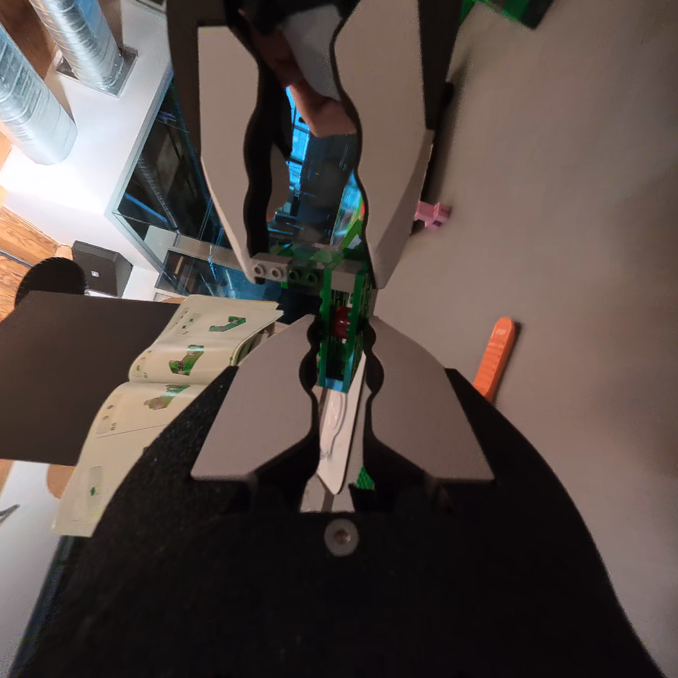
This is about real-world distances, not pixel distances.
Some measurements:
1. Distance between pixel (65, 26) and pixel (623, 486) please
Tell me briefly.
About 140.7 inches apart.
2. Pixel (623, 486) or pixel (145, 599): which one is nearer the camera? Tell me briefly.
Pixel (145, 599), I think.
3. Can you tell if pixel (519, 612) is more than 0.67 inches away from the camera? Yes or no?
Yes
4. Between pixel (65, 26) and pixel (226, 462), what's closest to the camera? Answer in a sentence.
The nearer one is pixel (226, 462).
5. What's the depth to pixel (503, 54)? Tell me briefly.
11.2 inches from the camera.
6. Please tell me the depth of pixel (15, 242) as seen from the camera. Tell me briefly.
108.9 inches or so.
